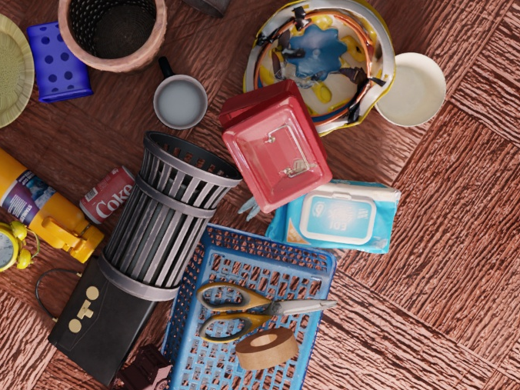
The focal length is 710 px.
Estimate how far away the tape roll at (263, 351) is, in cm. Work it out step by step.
Edges: (238, 358), (296, 339)
Real size parallel to the image plane: about 9.4 cm
Size in the image = sqrt((296 - 238)^2 + (358 - 339)^2) = 61 px
Distance = focal length * real size / size in the image = 710 * 9.4 / 61 = 109.4 cm
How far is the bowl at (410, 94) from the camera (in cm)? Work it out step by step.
Edges: (427, 56), (398, 126)
Real size parallel to the image plane: about 12.2 cm
Size in the image = sqrt((427 - 398)^2 + (126 - 56)^2) = 76 px
Distance = focal length * real size / size in the image = 710 * 12.2 / 76 = 114.0 cm
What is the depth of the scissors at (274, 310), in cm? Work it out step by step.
Edges: (204, 306), (336, 301)
Real size parallel to the image plane: about 20.9 cm
Size in the image = sqrt((336 - 204)^2 + (306 - 301)^2) = 132 px
Distance = focal length * real size / size in the image = 710 * 20.9 / 132 = 112.4 cm
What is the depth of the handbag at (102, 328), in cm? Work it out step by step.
Edges: (100, 258), (51, 344)
Real size parallel to the image plane: about 16.7 cm
Size in the image = sqrt((100 - 51)^2 + (344 - 258)^2) = 99 px
Distance = focal length * real size / size in the image = 710 * 16.7 / 99 = 119.8 cm
